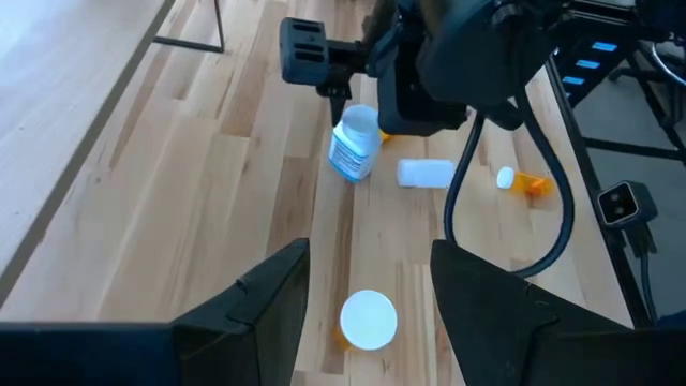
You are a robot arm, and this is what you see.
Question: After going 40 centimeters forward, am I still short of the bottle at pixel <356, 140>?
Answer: no

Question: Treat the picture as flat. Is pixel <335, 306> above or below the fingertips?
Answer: below

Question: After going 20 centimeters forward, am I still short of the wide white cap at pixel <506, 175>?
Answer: yes

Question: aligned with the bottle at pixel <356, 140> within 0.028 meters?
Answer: yes

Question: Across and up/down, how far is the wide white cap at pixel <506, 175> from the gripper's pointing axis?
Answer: 7.5 inches to the right / 2.7 inches down

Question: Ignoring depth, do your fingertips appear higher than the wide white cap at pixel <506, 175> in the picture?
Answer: no

